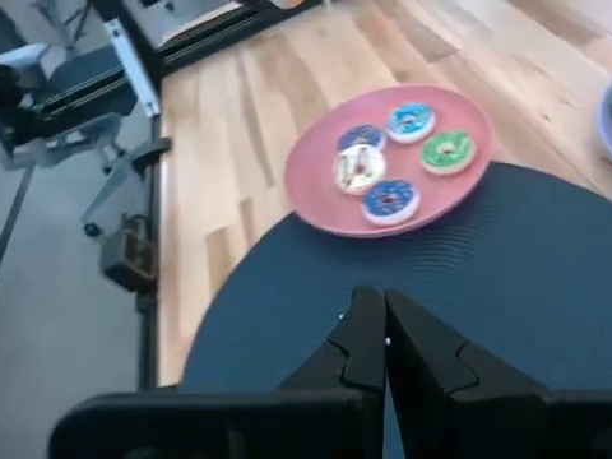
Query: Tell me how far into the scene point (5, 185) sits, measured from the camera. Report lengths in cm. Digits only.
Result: 264.3
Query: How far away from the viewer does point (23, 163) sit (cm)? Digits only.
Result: 157.3
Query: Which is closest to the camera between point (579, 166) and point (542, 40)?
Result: point (579, 166)
